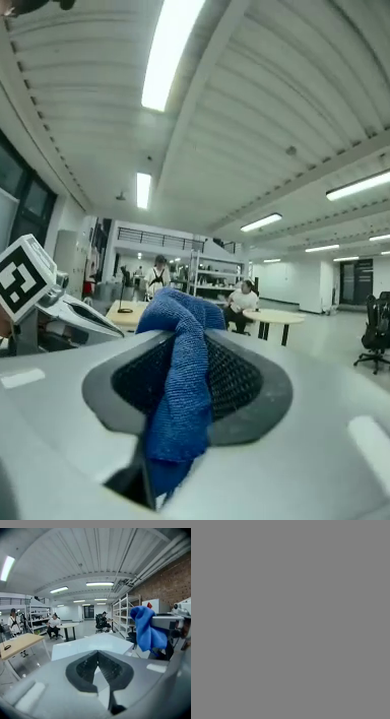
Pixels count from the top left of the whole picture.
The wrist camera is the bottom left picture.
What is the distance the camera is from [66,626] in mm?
1970

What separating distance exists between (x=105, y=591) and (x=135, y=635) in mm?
3324

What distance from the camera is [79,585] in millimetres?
2798

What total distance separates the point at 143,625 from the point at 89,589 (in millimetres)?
4028

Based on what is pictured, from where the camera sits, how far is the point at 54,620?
223.8cm

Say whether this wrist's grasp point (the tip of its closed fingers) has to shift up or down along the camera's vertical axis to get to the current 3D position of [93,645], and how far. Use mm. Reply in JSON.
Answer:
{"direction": "down", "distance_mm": 83}

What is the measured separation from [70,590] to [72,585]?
0.68m

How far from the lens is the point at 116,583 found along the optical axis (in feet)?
8.25

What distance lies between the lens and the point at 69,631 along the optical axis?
3580mm

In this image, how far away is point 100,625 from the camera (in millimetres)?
3107

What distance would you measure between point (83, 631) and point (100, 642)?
11.008ft

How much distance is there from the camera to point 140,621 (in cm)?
11.7

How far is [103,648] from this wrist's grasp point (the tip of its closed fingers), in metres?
0.21

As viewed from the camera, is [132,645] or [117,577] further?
[117,577]

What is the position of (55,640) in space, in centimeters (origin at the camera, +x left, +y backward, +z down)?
(190.3, -229.9, 82.4)

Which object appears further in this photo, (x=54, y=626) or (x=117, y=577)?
(x=54, y=626)

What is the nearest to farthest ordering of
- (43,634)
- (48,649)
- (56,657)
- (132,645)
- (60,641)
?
(56,657) < (132,645) < (48,649) < (60,641) < (43,634)

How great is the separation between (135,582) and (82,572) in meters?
2.09

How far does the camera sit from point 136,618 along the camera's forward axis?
0.407ft

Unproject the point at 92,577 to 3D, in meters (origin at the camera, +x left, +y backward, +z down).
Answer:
(0.122, -1.846, -1.814)

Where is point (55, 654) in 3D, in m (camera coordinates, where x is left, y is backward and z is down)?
(0.212, -0.235, 0.163)

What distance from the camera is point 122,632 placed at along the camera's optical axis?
9.084 feet

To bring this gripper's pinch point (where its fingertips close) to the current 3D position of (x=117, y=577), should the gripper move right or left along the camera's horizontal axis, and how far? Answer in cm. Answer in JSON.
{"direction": "right", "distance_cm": 84.2}

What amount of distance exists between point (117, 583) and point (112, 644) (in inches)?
119.20

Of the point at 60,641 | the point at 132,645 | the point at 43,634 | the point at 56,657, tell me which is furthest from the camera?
the point at 43,634

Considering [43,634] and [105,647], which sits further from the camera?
[43,634]

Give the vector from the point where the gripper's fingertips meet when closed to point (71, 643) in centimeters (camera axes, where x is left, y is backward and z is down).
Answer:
(16.9, -23.4, 8.5)
